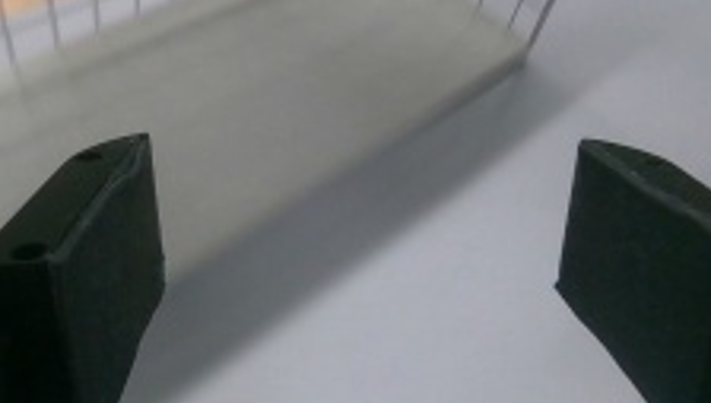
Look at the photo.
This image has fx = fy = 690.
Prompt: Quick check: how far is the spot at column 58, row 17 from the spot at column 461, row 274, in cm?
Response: 26.0 cm

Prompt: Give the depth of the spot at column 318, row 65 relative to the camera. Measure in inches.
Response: 15.3 in

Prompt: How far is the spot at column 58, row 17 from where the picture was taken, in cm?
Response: 37.5 cm

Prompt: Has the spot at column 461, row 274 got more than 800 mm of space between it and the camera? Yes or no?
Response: No

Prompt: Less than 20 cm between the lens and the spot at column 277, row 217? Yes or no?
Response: No

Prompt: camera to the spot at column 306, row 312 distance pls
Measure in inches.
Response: 12.1 in

